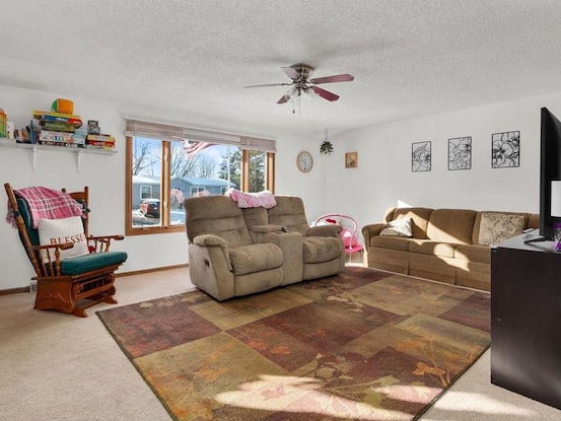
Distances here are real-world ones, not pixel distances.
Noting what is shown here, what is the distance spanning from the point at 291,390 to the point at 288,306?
51.9 inches

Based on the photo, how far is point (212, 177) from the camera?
17.5 ft

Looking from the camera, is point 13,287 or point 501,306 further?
point 13,287

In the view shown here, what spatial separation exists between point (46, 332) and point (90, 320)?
1.08 ft

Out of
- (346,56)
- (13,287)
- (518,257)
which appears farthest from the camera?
(13,287)

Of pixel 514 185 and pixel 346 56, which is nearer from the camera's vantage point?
pixel 346 56

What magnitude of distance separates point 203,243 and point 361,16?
2299 millimetres

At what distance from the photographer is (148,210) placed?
4.70 meters

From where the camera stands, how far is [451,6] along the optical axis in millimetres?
2158

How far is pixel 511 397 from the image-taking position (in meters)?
1.82

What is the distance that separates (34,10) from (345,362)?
305 centimetres

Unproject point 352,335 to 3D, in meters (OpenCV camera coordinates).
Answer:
(0.54, 0.94, 2.53)

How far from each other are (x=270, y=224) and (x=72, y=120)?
2609 millimetres

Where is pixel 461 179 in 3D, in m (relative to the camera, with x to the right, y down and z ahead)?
(2.57, -0.45, 4.83)

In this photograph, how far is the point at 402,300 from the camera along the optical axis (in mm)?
3368

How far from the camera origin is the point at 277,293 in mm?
3554

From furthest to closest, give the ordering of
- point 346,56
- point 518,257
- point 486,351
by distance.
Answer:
point 346,56, point 486,351, point 518,257

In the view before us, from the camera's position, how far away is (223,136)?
528cm

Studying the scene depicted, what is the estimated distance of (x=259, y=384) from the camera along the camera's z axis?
1875 mm

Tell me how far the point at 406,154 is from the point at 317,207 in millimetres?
1962

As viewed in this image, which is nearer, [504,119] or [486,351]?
[486,351]

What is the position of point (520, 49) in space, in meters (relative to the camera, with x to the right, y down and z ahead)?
(1.96, -1.32, 2.78)

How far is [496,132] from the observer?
4.47 m
